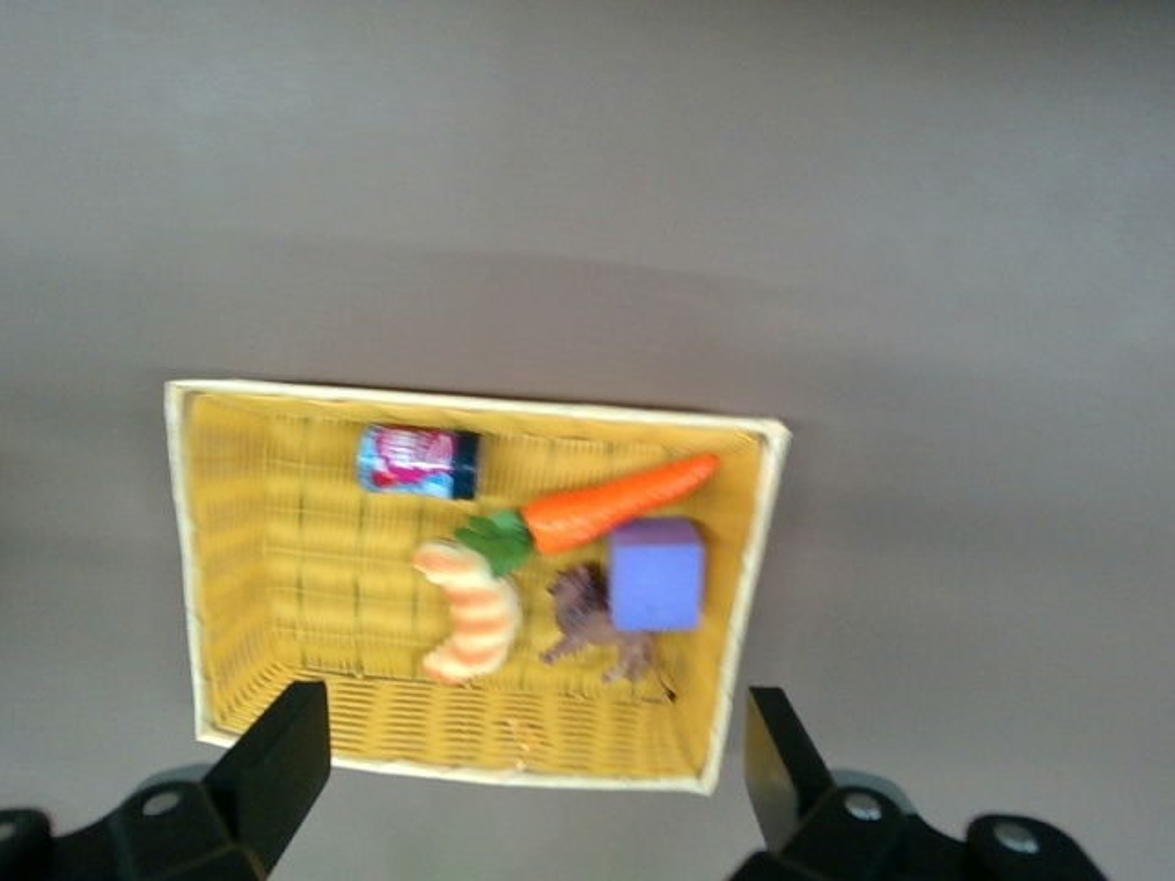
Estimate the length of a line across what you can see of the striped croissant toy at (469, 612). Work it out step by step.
Physical span ≈ 10.1 cm
Edges: (463, 546), (475, 676)
Span in pixels = √((475 − 463)² + (676 − 546)²) = 131 px
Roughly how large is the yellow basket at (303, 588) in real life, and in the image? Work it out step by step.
Physical span ≈ 38.8 cm
Edges: (184, 568), (748, 609)
Span in pixels = √((748 − 184)² + (609 − 568)²) = 565 px
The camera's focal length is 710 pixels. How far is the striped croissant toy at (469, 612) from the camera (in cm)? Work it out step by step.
Distance = focal length × physical span / span in pixels = 710 × 10.1 / 131 = 54.7 cm
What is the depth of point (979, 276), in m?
0.49
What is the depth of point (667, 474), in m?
0.50
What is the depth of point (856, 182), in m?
0.47
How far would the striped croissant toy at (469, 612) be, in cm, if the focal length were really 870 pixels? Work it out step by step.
Distance = focal length × physical span / span in pixels = 870 × 10.1 / 131 = 67.1 cm
